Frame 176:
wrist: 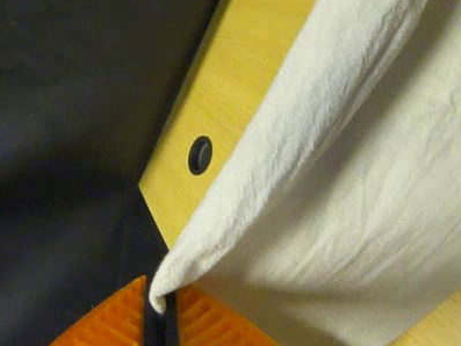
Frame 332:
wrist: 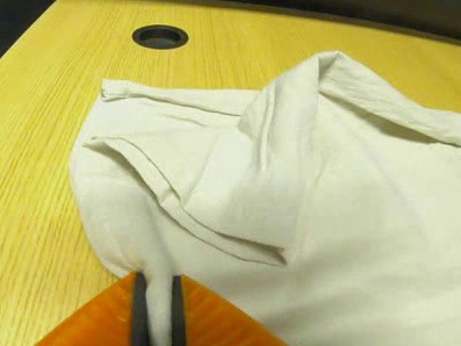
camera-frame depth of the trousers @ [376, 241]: 16.9 centimeters
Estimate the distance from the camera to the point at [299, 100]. 21.4 centimeters
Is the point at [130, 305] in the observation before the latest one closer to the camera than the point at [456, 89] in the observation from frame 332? yes
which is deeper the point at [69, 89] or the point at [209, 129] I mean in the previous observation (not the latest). the point at [209, 129]
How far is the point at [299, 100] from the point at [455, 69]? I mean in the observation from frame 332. 34.1 centimeters
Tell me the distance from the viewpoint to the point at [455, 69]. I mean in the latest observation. 41.0 centimeters
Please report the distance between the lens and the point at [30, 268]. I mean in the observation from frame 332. 14.2 centimeters
